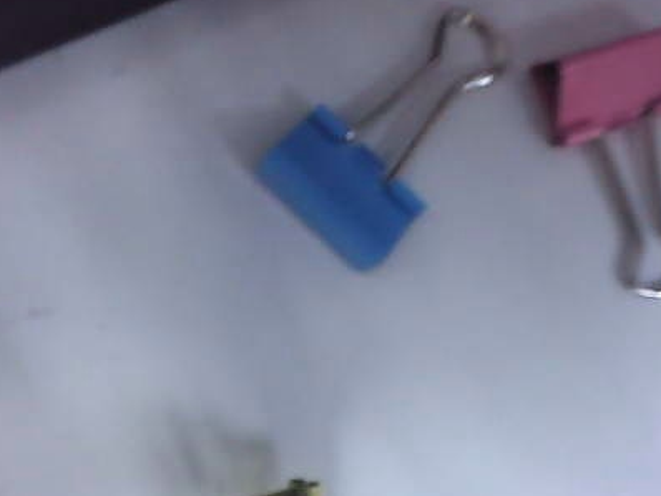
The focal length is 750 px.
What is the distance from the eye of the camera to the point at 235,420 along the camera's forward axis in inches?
5.00

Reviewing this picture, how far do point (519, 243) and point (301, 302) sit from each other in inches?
1.62

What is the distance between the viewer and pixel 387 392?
0.430ft

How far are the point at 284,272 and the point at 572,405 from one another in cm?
5.9

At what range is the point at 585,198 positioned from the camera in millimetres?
137

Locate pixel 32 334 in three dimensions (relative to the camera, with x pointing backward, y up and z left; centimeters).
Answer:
(-12.2, -1.4, 4.7)

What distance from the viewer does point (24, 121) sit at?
0.123 meters

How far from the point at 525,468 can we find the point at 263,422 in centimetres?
4.9

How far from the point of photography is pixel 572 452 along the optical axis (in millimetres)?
136

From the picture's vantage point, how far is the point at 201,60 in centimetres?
12.7

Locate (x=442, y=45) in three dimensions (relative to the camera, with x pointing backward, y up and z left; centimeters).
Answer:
(-13.3, 3.6, -2.0)

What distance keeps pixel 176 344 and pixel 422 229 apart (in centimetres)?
4.6

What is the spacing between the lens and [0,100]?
0.122m

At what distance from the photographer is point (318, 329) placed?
0.424 ft

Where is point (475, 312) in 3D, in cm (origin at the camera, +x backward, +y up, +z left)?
(-13.4, -1.2, -2.6)

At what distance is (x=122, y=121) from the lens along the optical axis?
0.125m

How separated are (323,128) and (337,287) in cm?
2.7
